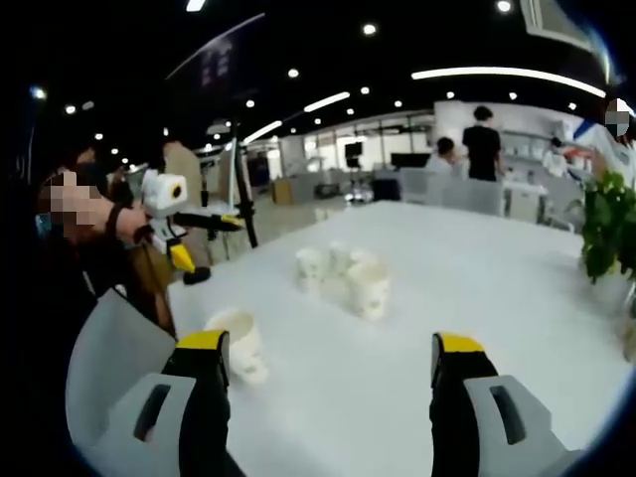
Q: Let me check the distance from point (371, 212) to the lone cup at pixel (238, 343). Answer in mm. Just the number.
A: 969
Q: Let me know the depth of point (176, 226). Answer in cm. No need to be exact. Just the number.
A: 32
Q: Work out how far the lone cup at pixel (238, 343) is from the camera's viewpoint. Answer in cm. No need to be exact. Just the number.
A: 21
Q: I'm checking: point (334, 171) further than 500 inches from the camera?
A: nope
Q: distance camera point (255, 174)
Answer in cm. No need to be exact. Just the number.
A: 564
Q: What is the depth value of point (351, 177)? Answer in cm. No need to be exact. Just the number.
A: 577
